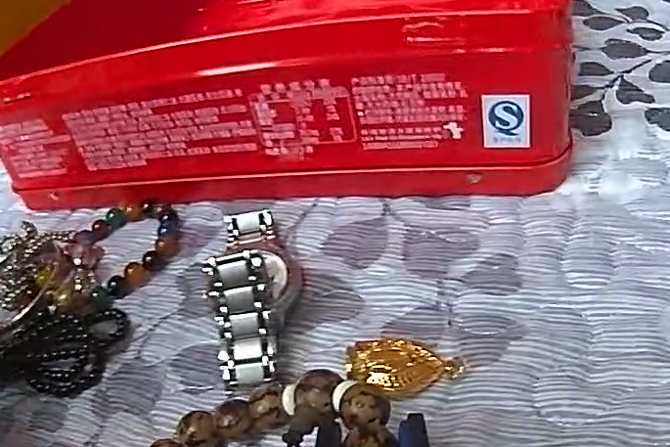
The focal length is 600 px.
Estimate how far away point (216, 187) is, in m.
0.22
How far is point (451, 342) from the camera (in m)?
0.17
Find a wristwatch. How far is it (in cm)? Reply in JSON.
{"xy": [251, 286], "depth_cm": 16.4}
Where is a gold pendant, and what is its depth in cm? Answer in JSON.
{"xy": [393, 365], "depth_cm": 15.8}
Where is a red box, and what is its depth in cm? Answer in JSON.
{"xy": [381, 43], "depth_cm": 17.0}
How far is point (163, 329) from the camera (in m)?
0.19
